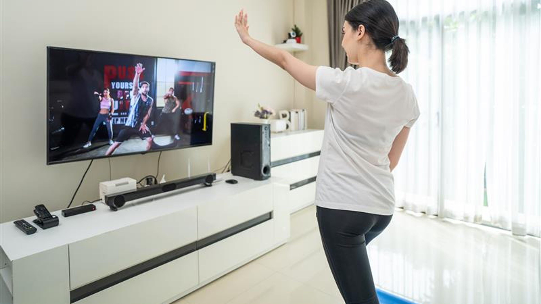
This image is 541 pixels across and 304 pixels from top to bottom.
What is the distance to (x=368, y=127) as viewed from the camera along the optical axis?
1.16 metres

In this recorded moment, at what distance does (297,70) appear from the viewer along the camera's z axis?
4.04ft

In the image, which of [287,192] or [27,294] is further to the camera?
[287,192]

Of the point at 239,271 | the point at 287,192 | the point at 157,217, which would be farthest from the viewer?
the point at 287,192

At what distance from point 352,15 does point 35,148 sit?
2.10 m

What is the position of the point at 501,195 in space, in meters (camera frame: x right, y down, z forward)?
(2.16, 0.40, 3.35)

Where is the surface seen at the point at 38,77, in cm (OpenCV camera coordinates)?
(-145, -47, 224)

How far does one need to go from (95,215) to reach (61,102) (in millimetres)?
678

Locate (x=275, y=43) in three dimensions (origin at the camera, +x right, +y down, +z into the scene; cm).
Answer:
(6, -128, 420)

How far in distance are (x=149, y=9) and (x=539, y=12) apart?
324 centimetres

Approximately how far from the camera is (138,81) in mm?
2404

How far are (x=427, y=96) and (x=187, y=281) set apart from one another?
2.94 metres

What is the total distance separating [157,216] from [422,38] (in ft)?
10.3

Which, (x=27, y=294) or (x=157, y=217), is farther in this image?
(x=157, y=217)

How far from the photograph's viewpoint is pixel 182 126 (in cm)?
274

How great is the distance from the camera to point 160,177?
9.72ft

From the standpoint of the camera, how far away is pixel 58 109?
205cm

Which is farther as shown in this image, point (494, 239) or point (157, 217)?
point (494, 239)

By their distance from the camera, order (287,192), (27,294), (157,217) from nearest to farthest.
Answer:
1. (27,294)
2. (157,217)
3. (287,192)

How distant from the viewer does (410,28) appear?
3.74 m

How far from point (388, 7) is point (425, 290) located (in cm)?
191

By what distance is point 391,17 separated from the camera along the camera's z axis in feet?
4.00

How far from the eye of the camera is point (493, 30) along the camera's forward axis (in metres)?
3.25
